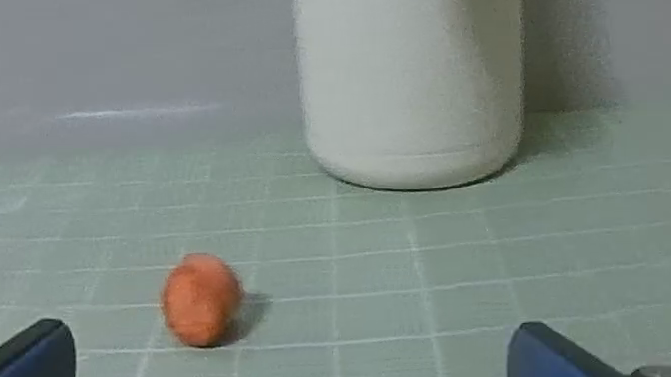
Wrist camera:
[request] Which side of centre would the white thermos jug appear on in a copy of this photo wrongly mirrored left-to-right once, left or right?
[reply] left
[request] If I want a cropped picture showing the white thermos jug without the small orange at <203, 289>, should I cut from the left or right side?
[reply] left
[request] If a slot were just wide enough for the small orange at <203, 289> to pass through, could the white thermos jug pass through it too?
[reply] no
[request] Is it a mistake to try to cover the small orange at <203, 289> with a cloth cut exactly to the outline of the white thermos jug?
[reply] no
